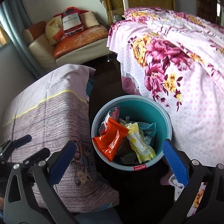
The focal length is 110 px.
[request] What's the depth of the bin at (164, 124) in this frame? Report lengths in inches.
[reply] Somewhere near 11.7in.
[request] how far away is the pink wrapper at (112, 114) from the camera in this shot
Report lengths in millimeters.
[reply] 299mm or so.
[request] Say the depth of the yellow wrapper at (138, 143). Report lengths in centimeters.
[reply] Roughly 27.7cm.
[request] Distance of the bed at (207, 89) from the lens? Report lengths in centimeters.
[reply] It's 15.5cm away.
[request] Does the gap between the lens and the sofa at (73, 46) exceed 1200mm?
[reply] no
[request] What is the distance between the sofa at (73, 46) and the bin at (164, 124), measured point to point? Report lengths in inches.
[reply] That's roughly 42.6in.
